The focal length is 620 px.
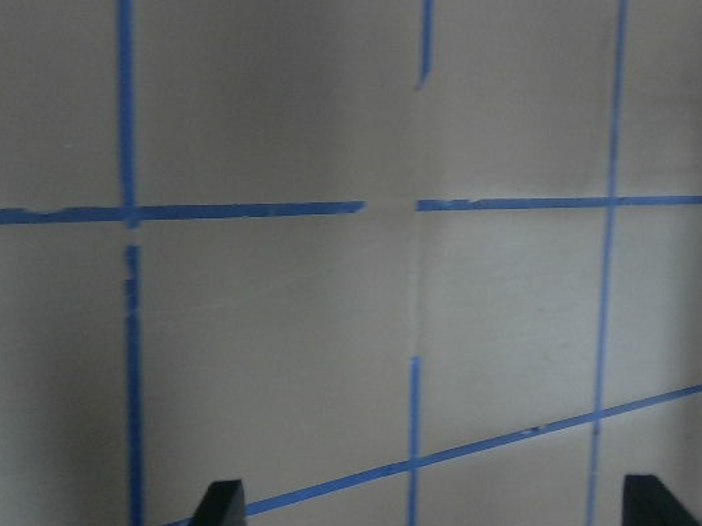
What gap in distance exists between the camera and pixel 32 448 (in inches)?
16.76

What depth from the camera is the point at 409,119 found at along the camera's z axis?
53.7cm

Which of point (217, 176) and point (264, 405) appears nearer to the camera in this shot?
point (217, 176)

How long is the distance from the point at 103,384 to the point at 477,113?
389mm

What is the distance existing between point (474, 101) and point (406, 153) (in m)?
0.089

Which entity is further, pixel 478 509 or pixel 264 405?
pixel 478 509

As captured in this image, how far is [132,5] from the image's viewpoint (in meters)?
0.432

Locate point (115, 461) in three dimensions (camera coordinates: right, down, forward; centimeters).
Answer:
(-16.9, 14.2, 45.0)

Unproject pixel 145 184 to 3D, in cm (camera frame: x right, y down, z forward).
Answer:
(-14.5, -5.6, 44.5)

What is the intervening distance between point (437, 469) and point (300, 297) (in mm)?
224

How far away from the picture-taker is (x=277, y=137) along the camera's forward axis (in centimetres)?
48.6

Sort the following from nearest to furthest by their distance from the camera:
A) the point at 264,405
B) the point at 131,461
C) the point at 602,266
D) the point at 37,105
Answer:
the point at 37,105 < the point at 131,461 < the point at 264,405 < the point at 602,266

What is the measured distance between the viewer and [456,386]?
1.921ft

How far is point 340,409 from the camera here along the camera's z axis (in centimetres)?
53.0

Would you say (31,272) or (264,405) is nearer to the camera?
(31,272)

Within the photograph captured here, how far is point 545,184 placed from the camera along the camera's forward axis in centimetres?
61.5

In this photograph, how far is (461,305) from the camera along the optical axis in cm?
58.0

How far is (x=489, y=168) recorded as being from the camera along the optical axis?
581 millimetres

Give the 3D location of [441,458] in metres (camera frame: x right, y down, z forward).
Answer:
(0.086, 0.187, 0.584)

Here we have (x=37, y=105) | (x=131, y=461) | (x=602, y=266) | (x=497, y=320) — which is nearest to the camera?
(x=37, y=105)

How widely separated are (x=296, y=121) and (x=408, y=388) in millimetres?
255

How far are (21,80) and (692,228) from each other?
0.703 meters

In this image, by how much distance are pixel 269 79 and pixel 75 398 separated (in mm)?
271
